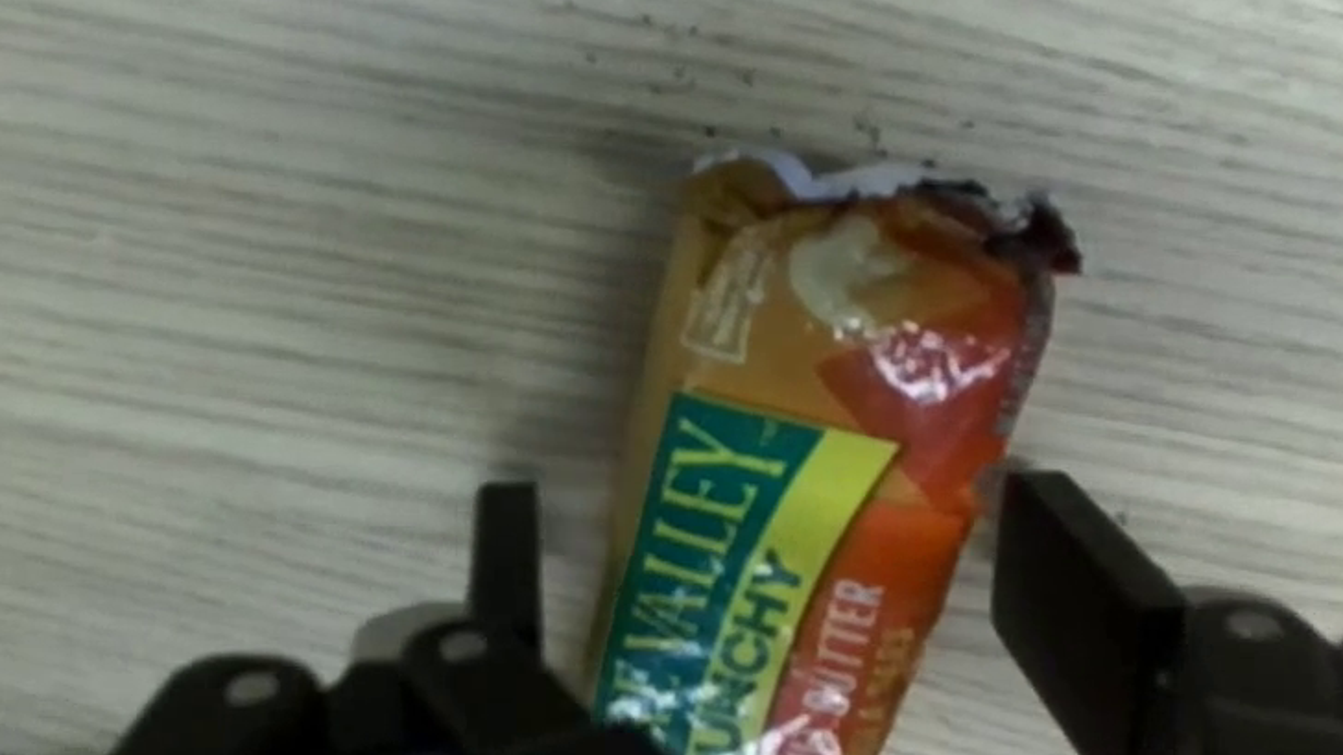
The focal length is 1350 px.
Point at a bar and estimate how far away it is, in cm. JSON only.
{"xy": [805, 506], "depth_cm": 14.7}
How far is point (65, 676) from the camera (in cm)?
18.8
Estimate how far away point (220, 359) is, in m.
0.174
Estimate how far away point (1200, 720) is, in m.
0.102
